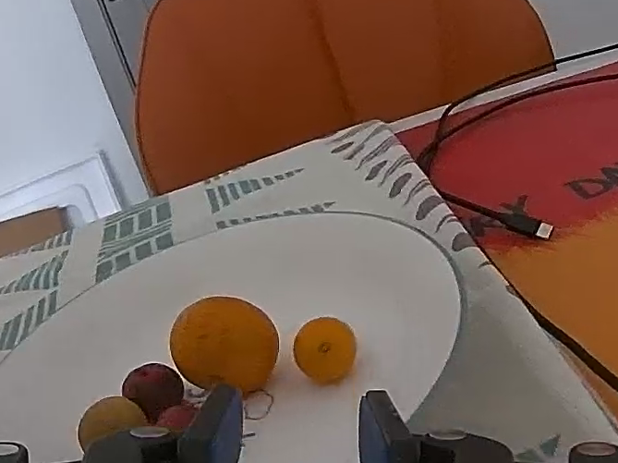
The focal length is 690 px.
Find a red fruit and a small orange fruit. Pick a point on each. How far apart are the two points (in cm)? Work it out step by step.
Red fruit: pixel (151, 384), depth ≈ 27.0 cm
Small orange fruit: pixel (325, 347), depth ≈ 26.0 cm
Gap in the image plane ≈ 7.2 cm
Depth gap = 27.0 − 26.0 = 1.0 cm
Distance = √(gap in the image plane² + depth gap²) = √(7.2² + 1.0²) = 7.3 cm
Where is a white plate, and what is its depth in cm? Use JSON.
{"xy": [371, 272], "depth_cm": 28.5}
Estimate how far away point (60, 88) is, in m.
1.652
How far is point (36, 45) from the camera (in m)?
1.604
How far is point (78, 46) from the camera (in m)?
1.622
